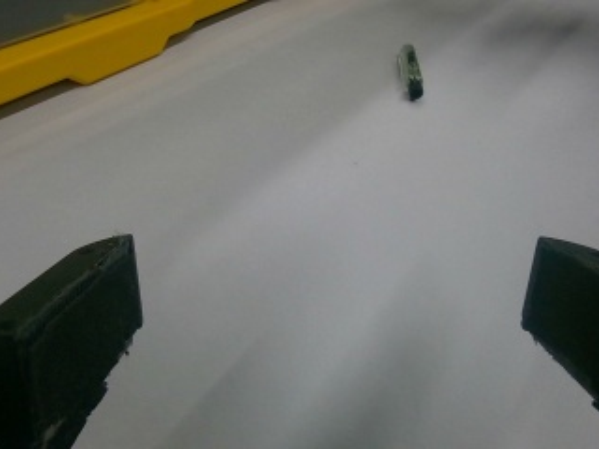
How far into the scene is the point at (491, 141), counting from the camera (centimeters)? ~22.3 centimeters
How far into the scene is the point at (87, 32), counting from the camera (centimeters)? ~20.4 centimeters
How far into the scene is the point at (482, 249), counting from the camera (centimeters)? ~17.4 centimeters
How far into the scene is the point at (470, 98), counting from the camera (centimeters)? ~24.8 centimeters
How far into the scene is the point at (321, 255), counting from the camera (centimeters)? ~16.3 centimeters
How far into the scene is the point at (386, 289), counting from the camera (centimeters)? ~15.6 centimeters
